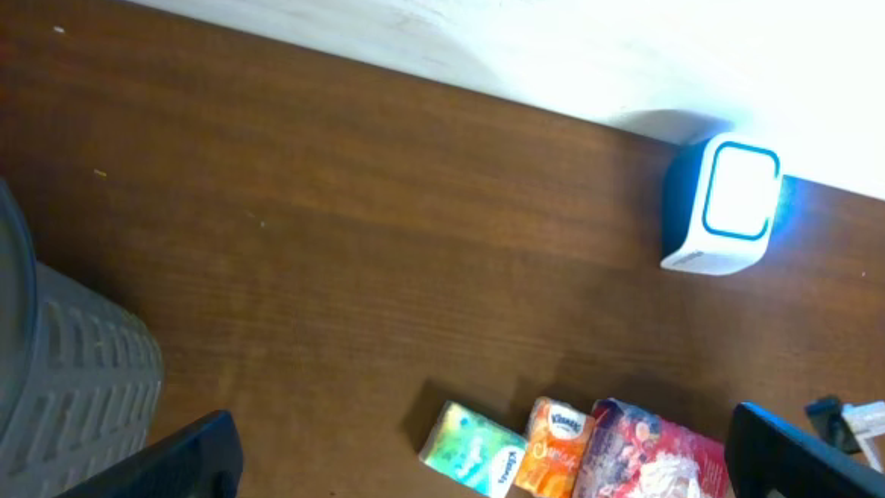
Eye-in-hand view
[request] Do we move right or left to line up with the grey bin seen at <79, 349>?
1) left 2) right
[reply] 1
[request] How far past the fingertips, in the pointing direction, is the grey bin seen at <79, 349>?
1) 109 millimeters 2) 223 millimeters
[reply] 1
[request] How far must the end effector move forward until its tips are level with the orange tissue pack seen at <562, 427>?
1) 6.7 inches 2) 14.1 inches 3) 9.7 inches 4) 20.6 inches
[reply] 3
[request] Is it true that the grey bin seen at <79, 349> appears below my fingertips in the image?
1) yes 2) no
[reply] 2
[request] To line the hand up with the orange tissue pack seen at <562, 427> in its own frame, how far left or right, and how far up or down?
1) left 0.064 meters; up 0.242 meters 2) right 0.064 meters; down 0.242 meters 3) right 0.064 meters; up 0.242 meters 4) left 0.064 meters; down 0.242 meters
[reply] 2
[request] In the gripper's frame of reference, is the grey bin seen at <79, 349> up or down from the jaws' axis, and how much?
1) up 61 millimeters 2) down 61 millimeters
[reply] 2
